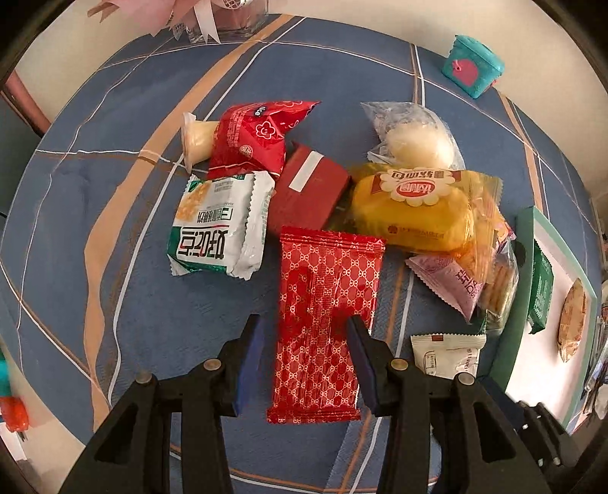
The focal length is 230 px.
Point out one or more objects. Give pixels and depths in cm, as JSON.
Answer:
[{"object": "red box", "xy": [307, 189], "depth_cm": 13.8}, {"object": "long red patterned packet", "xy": [323, 323], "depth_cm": 12.3}, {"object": "white-green packet", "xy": [216, 224], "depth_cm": 11.2}, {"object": "yellow cake packet", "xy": [418, 209], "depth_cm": 10.8}]

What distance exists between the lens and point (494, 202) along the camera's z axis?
0.104 meters

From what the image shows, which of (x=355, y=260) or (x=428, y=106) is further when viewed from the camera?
(x=428, y=106)

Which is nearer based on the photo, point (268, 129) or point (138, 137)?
point (268, 129)

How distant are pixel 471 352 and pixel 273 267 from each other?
6.01 inches

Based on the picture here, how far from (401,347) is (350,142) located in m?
0.163

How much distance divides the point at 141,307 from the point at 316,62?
0.299 m

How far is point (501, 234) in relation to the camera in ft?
0.410

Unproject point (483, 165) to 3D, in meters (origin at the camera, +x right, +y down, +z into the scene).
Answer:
(0.195, -0.102, 0.181)

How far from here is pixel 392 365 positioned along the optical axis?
76 millimetres

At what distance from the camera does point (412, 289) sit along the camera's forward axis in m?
0.151

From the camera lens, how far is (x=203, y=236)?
0.117 metres

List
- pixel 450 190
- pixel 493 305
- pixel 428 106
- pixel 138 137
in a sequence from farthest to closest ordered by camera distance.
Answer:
pixel 428 106 > pixel 138 137 > pixel 493 305 > pixel 450 190

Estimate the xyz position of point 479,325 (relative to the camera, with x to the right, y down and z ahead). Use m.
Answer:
(0.127, 0.047, 0.129)

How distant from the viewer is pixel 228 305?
14.3 cm

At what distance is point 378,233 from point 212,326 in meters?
0.118

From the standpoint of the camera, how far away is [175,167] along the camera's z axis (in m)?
0.161

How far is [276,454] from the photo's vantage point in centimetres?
12.0
